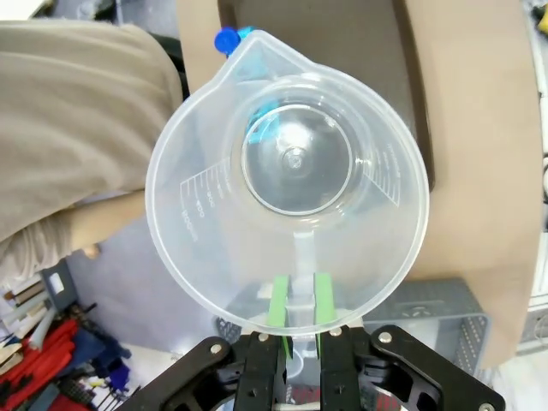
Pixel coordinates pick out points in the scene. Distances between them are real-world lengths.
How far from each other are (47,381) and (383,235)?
2572 millimetres

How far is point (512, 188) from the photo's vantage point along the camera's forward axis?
1.344 ft

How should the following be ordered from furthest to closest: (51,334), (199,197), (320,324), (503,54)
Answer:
1. (51,334)
2. (503,54)
3. (199,197)
4. (320,324)

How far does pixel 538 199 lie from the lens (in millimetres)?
398

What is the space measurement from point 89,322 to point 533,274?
305.8cm

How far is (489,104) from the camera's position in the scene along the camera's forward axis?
0.38 meters

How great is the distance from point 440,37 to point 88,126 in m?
0.56

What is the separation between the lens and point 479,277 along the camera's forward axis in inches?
18.49

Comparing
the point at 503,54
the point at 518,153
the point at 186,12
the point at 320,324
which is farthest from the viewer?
the point at 186,12

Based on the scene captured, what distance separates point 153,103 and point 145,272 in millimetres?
1678

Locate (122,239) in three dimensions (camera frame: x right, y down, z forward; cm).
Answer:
(-103.2, 19.4, 190.4)

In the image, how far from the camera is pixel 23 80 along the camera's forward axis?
0.28 meters

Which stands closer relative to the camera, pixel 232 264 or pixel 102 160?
pixel 232 264

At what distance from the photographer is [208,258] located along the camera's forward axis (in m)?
0.12

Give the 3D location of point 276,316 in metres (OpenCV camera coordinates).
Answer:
(0.000, 0.039, 0.110)

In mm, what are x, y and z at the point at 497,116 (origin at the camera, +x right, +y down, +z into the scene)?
(348, -147, 385)

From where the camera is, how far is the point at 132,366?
244.4 centimetres

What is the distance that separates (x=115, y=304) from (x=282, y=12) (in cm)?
243.4

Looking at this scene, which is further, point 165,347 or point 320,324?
point 165,347

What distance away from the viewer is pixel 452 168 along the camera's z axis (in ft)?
1.42

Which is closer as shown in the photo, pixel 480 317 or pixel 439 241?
pixel 480 317

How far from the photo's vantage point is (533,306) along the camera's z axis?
1.884 ft
